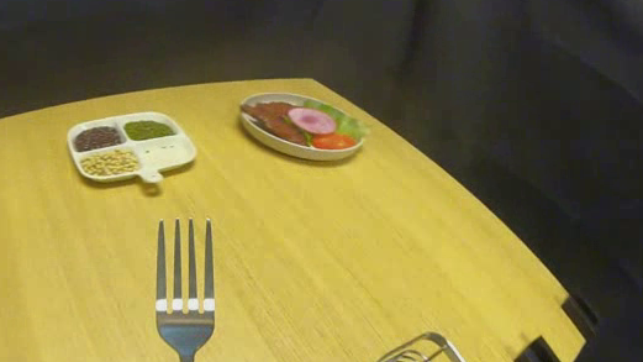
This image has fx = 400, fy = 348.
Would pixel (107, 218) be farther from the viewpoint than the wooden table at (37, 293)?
Yes
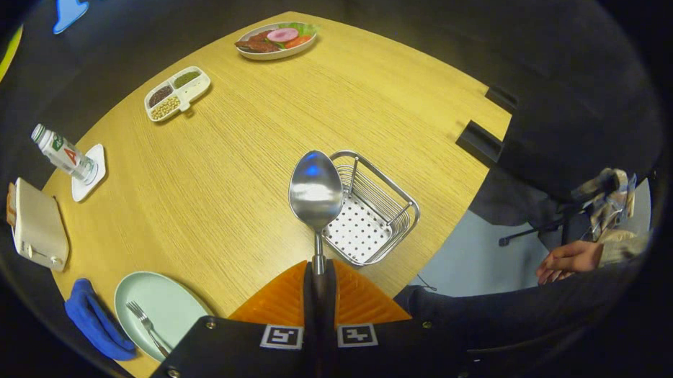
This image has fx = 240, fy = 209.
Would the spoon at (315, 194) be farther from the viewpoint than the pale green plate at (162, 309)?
No
